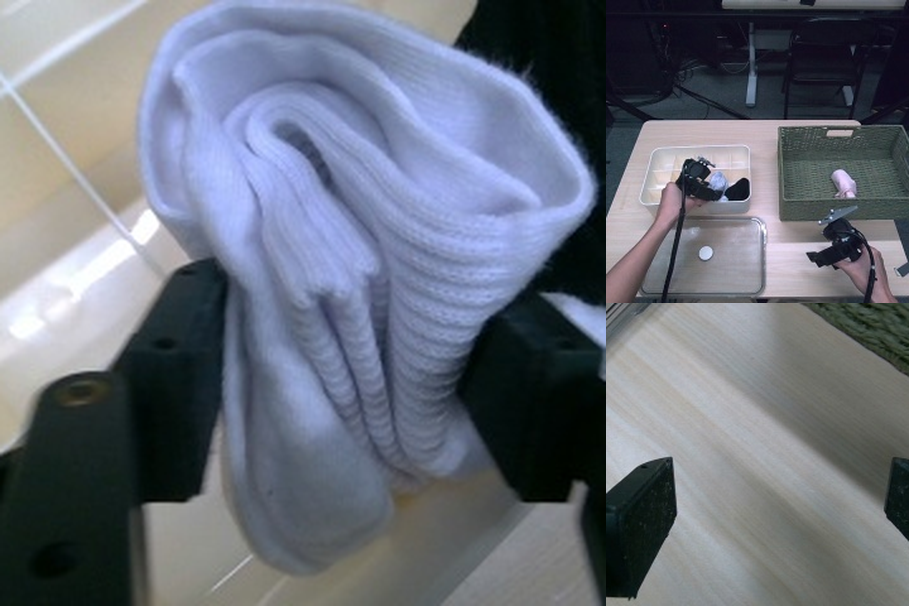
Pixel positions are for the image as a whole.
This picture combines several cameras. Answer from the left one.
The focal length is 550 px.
Looking at the point at (521, 322) and the point at (109, 336), the camera sits closer to the point at (521, 322).
The range from the camera to the rolled white sock at (374, 281) is 91mm.
By my estimate, the point at (425, 359) is 93mm from the camera.
In the real scene, the rolled white sock at (374, 281) and the point at (521, 322) are separated by 23mm, point to point.
From where the picture was taken, the point at (417, 299) is about 88mm away.
Comparing how far the point at (87, 38) and the point at (453, 299) are from the camera, the nearer is the point at (453, 299).
The photo places the point at (283, 170) at a depth of 97mm.
The point at (453, 299) and the point at (109, 336) sit about 109mm from each other.
